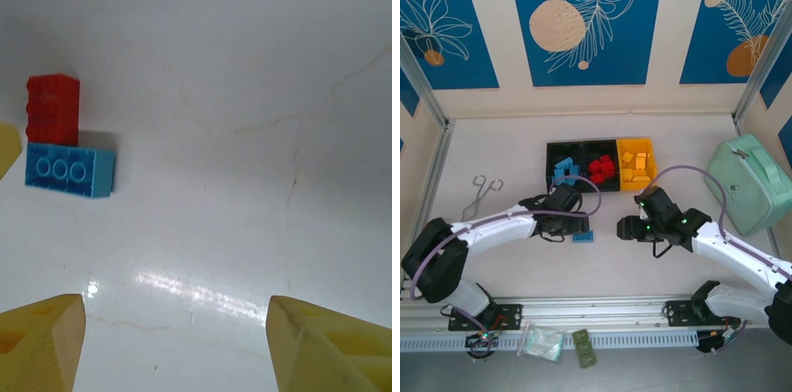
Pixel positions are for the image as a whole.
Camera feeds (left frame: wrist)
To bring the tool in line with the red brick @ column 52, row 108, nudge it left.
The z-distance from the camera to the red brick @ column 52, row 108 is 221 millimetres.
